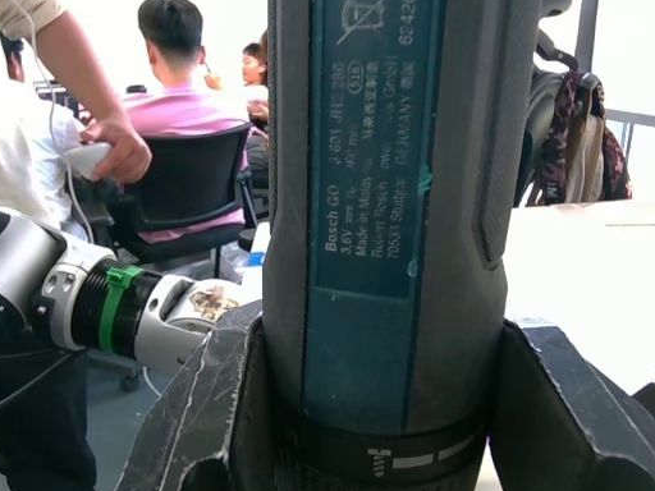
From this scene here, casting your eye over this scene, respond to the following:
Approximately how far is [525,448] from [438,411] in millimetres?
13

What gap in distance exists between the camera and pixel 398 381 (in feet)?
0.226

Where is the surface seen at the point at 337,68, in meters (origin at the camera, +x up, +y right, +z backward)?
(0.021, 0.001, -0.061)

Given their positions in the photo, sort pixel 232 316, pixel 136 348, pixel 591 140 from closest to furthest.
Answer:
pixel 232 316 < pixel 136 348 < pixel 591 140

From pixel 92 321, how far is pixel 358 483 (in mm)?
249

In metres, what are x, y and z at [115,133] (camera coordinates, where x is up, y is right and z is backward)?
(0.168, -0.320, -0.764)

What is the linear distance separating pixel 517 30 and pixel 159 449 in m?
0.066

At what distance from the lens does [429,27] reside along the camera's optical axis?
0.188 ft

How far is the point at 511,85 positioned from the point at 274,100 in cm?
3.0

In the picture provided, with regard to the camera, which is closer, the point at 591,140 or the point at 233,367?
the point at 233,367

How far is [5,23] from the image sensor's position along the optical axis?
0.727 meters

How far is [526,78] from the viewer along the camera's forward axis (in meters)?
0.063

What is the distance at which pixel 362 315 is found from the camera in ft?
0.218

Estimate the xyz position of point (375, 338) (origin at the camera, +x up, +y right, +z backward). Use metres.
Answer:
(-0.012, 0.006, -0.067)

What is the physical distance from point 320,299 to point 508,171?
0.030m

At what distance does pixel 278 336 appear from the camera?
0.074 m

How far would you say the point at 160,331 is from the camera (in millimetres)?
269

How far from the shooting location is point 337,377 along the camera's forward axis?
2.76 inches

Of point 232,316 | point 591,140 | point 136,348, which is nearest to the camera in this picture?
point 232,316

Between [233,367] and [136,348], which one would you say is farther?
[136,348]

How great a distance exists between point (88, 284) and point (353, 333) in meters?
0.261

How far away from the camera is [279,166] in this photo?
67mm
